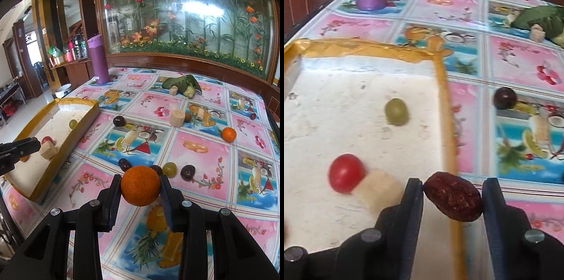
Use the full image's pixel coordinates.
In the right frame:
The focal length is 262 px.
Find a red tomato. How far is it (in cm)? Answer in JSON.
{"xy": [345, 172], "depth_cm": 18.4}
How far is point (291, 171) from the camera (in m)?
0.198
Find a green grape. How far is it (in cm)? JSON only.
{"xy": [396, 111], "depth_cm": 24.6}
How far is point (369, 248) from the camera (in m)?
0.071
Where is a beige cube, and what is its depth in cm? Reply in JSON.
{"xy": [379, 192], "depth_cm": 16.7}
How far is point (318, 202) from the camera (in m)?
0.185
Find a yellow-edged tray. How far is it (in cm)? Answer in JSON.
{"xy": [450, 123], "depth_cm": 21.7}
